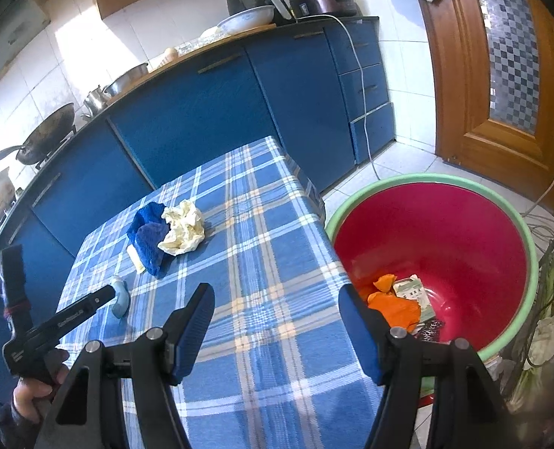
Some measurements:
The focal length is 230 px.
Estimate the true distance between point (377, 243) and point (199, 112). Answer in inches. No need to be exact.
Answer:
24 in
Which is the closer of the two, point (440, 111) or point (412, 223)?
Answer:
Point (412, 223)
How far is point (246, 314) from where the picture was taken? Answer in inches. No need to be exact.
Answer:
7 in
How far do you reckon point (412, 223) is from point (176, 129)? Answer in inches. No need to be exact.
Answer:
26 in
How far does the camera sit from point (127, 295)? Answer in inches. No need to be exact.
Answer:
10 in
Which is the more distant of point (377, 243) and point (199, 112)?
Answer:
Point (199, 112)
